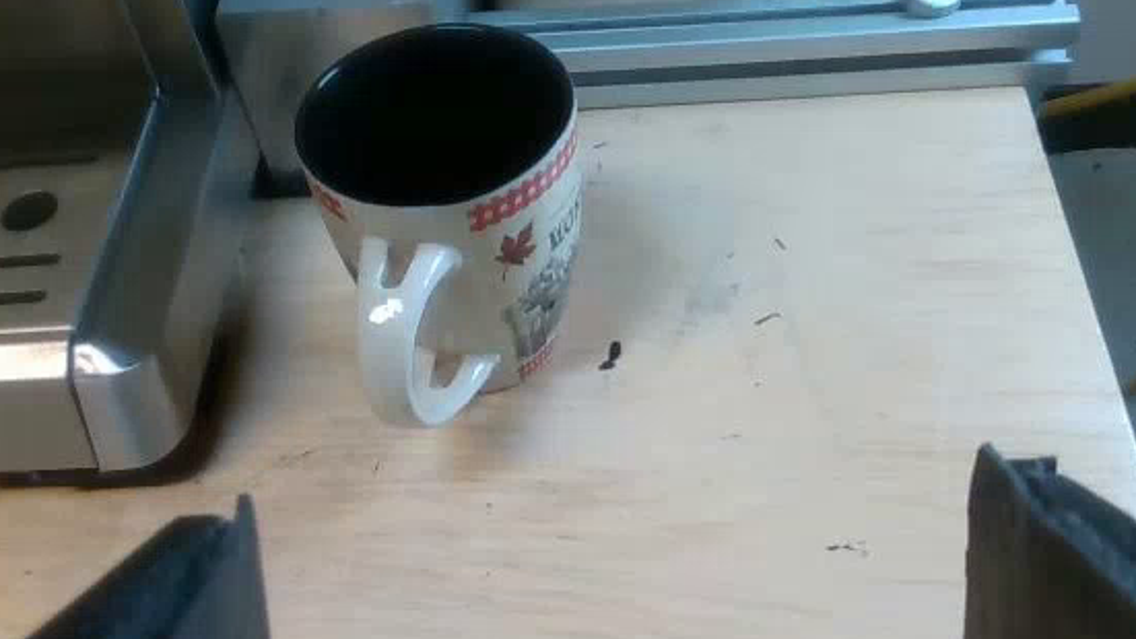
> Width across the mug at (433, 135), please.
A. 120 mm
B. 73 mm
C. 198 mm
B
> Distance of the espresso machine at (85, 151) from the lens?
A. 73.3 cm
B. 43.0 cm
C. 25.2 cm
B
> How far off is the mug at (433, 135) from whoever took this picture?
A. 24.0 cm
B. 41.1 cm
B
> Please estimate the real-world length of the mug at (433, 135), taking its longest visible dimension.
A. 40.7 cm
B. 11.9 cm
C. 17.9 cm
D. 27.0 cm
B
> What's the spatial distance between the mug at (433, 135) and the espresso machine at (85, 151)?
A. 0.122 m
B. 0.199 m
A
